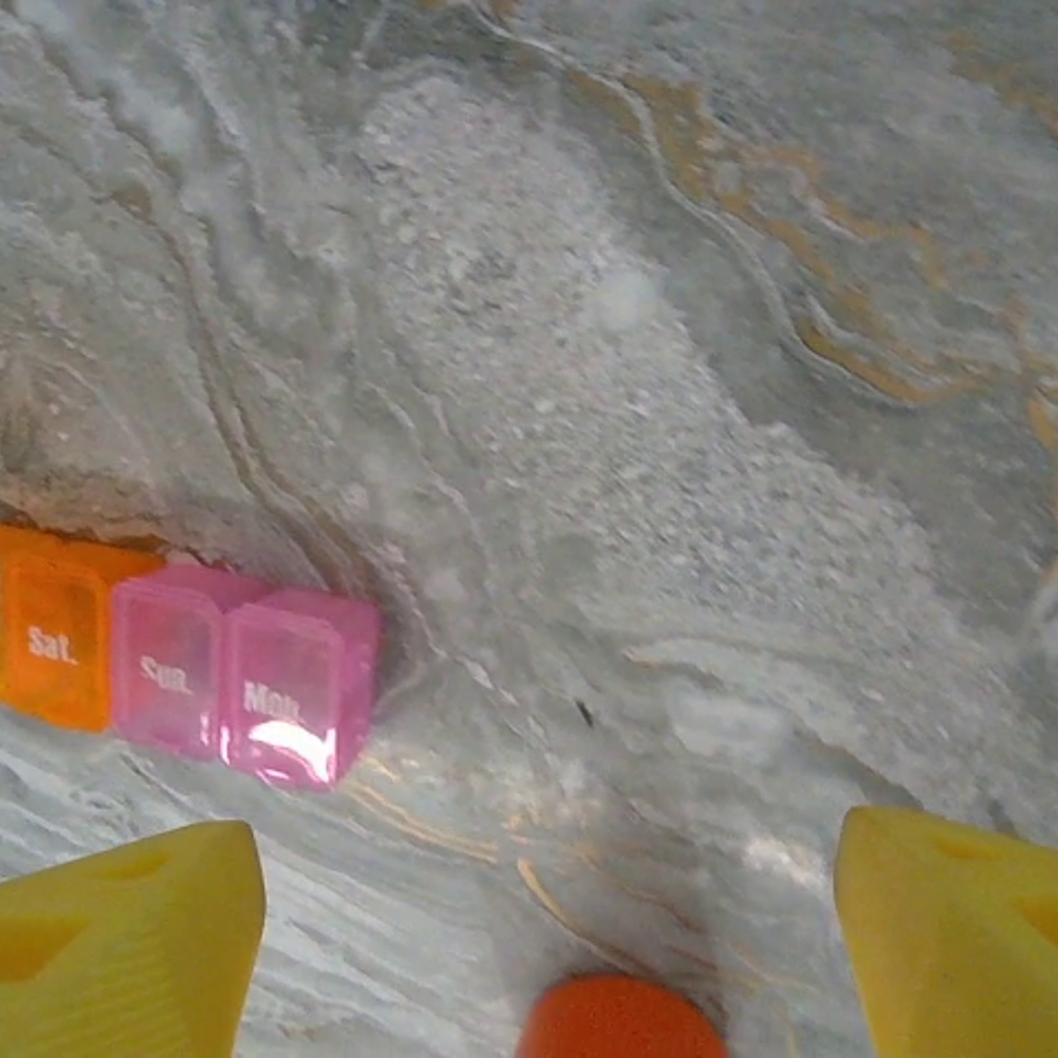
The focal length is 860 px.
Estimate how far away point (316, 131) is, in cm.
17.8
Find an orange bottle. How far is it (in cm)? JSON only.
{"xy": [620, 1019], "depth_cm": 19.3}
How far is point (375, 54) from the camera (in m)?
0.172
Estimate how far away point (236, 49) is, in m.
0.178
